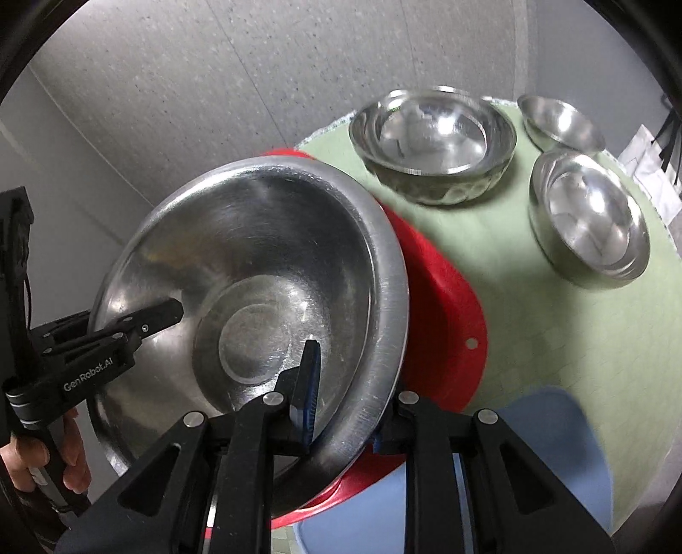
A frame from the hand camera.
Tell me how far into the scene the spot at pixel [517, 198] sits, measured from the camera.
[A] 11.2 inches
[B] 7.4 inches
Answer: [B]
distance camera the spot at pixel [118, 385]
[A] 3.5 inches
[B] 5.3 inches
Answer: [B]
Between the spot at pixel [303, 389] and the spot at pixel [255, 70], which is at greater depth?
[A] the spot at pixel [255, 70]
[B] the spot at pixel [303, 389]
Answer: [A]
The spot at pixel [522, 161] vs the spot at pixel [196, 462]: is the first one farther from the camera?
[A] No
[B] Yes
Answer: [B]
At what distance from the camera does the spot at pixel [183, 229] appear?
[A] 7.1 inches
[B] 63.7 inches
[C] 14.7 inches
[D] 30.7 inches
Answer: [A]
